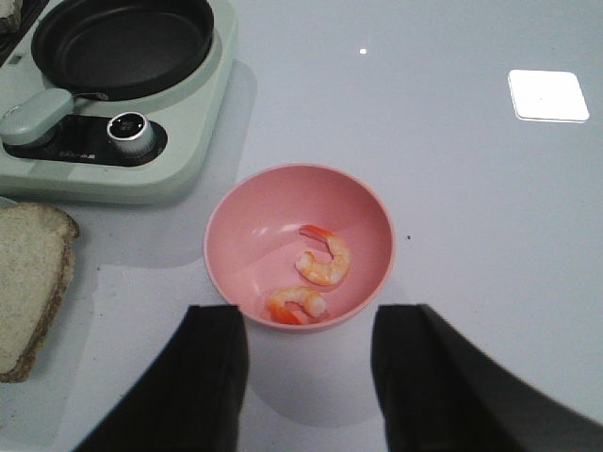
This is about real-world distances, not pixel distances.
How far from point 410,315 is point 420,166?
13.53 inches

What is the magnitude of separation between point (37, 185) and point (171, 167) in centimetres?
11.1

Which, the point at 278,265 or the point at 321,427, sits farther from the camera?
the point at 278,265

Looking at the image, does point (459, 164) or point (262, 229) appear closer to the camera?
point (262, 229)

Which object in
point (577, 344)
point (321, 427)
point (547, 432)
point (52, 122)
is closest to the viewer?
point (547, 432)

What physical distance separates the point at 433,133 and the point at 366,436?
0.285 meters

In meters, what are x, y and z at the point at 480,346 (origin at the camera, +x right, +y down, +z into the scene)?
(0.126, 0.093, 0.334)

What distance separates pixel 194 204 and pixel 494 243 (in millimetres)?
260

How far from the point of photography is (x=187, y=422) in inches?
2.91

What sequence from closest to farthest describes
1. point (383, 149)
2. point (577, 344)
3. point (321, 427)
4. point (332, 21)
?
1. point (321, 427)
2. point (577, 344)
3. point (383, 149)
4. point (332, 21)

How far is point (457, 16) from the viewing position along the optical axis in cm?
56.2

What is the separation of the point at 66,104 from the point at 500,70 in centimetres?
42.8

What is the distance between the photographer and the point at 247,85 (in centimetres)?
50.4

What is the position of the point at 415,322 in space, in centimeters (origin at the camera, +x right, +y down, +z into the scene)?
(2.5, 2.4, 10.3)

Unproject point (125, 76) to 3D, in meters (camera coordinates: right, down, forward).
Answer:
(-0.164, -0.128, 0.426)

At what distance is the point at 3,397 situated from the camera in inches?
12.91

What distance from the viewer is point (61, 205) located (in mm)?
417

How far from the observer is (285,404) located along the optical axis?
0.319 m

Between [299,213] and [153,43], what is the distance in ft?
0.788

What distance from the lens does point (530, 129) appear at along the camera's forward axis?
452mm

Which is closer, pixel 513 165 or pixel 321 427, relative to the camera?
pixel 321 427

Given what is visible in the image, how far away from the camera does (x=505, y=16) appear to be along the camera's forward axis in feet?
1.835

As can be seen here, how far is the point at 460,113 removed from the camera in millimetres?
468
